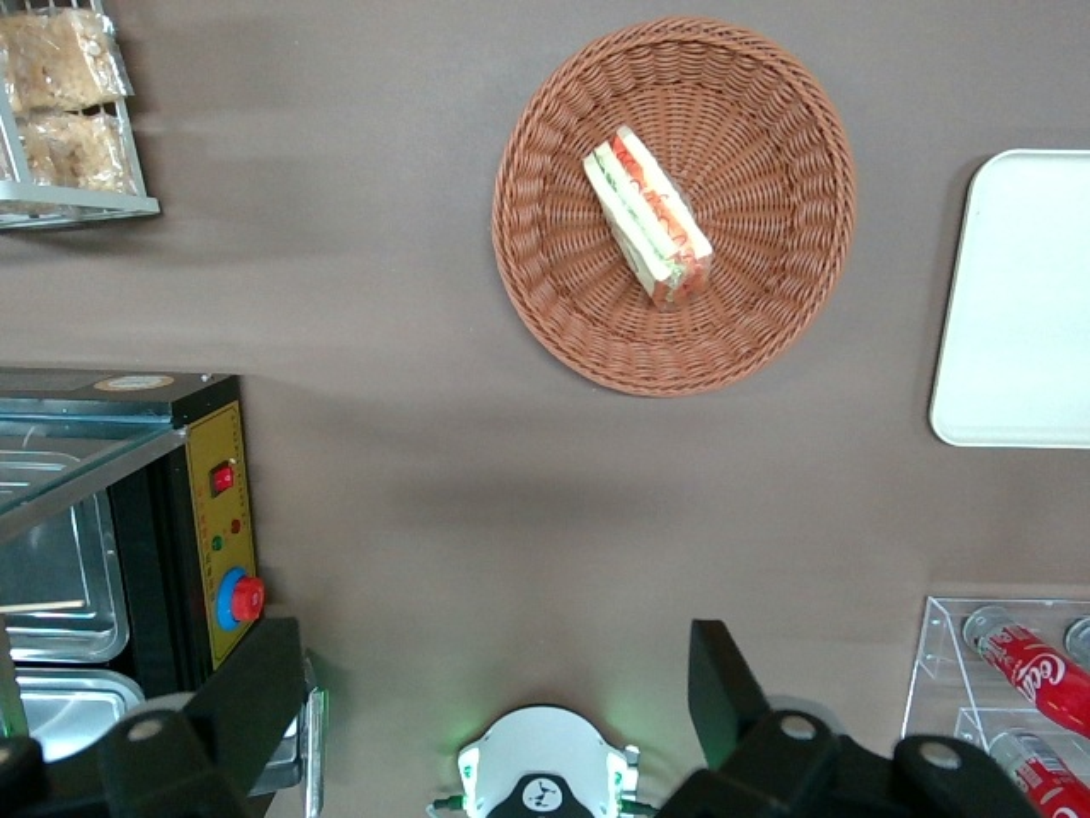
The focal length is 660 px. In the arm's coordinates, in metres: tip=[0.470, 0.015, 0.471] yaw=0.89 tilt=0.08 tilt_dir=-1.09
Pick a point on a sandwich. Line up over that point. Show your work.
Sandwich: pixel (649, 213)
Where the gripper would land: (549, 355)
Gap right in the picture ~ 0.080 m
Gap up in the picture ~ 0.120 m
Picture right, in the arm's axes = (cos(yaw), sin(yaw)) = (cos(0.89), sin(0.89)) = (0.629, 0.777)
Picture up, in the arm's axes = (-sin(yaw), cos(yaw)) = (-0.777, 0.629)
Move = gap right * picture right + gap up * picture up = 0.080 * (0.629, 0.777) + 0.120 * (-0.777, 0.629) = (-0.043, 0.138) m
Goal = tip + move = (0.470, 0.015) + (-0.043, 0.138) = (0.427, 0.153) m
Distance to move = sqrt((-0.043)**2 + 0.138**2) = 0.145 m
Lined up before the move (within 0.02 m)? 0.145 >= 0.02, so no
